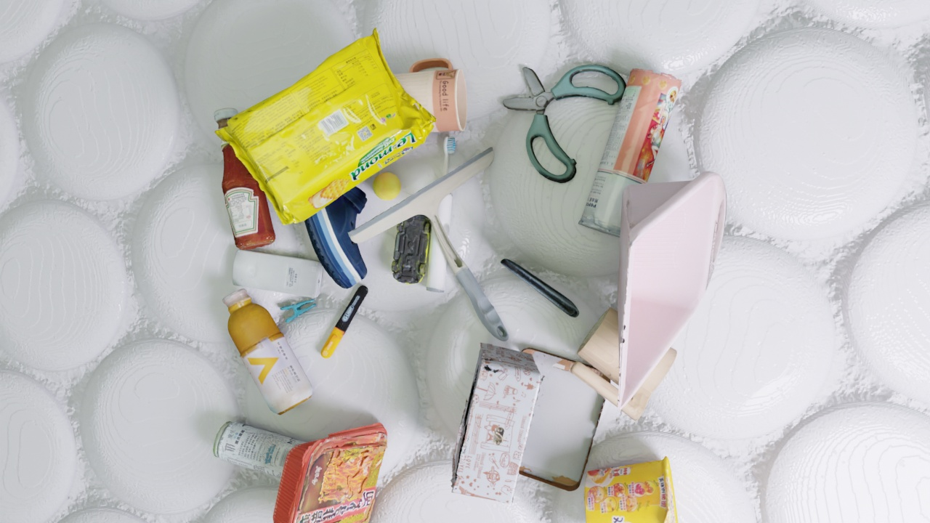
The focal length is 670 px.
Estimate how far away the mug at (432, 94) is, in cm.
92.4
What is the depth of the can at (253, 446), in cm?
98.5
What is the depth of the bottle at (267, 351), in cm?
97.4
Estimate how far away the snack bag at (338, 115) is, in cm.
85.2
